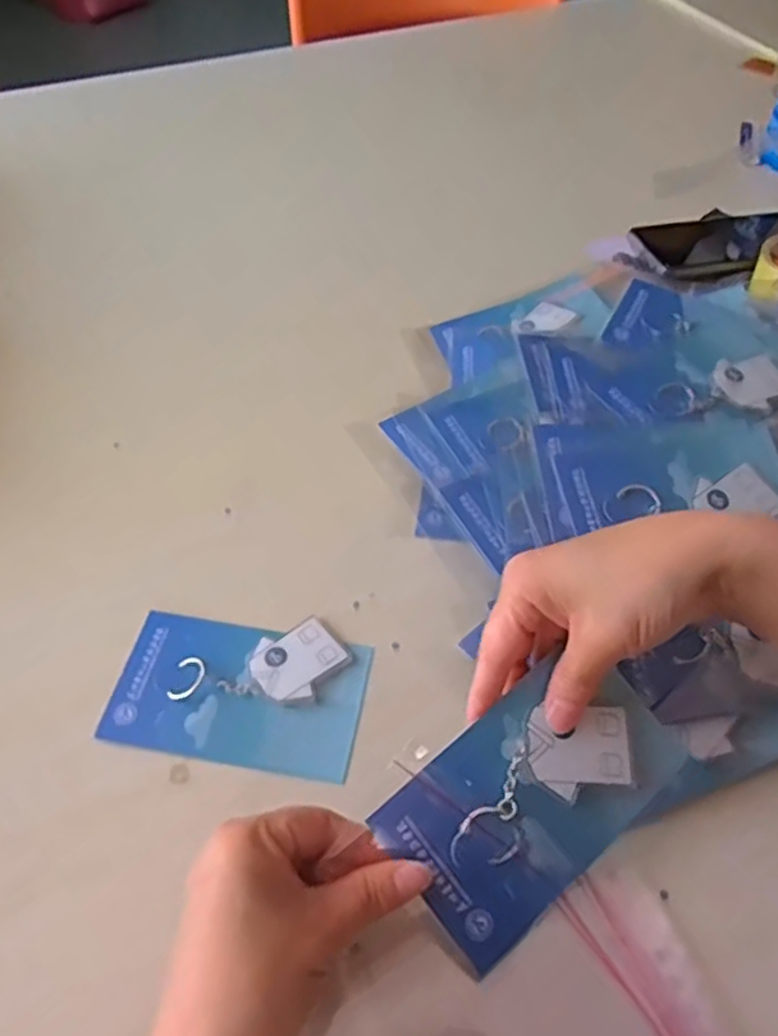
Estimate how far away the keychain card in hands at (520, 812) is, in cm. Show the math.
Edges: (423, 899), (641, 701)
Actual size ~ 13.2 cm
Apparent size = sqrt((641 - 423)**2 + (899 - 701)**2) = 294 px
Focal length ~ 740 px
Distance from the camera = focal length * actual size / apparent size = 740 * 13.2 / 294 = 33.2 cm
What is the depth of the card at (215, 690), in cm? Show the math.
Edges: (120, 674), (360, 717)
Actual size ~ 13.5 cm
Apparent size = sqrt((360 - 120)**2 + (717 - 674)**2) = 244 px
Distance from the camera = focal length * actual size / apparent size = 740 * 13.5 / 244 = 40.9 cm
